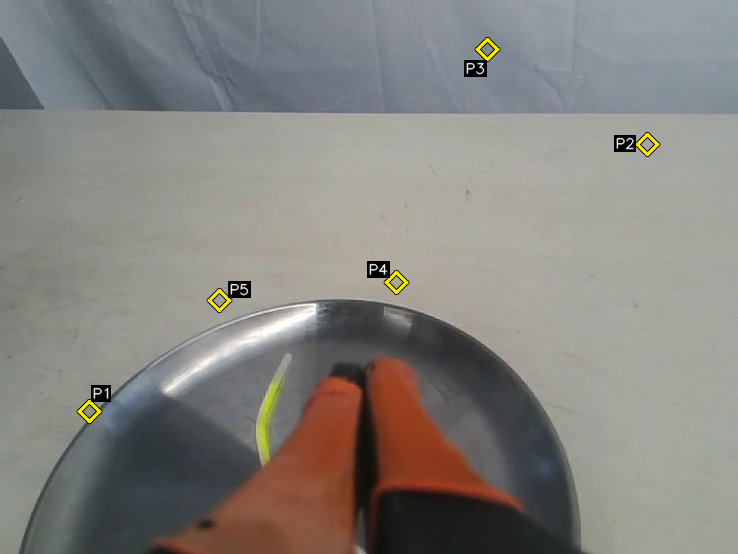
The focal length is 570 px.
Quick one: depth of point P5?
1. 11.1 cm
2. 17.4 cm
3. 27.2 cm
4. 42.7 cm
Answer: 4.
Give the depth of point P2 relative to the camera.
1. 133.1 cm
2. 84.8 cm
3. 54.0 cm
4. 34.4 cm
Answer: 3.
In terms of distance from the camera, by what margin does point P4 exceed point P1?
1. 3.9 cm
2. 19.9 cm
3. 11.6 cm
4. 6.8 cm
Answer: 4.
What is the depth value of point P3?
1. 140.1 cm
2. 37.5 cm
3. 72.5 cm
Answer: 3.
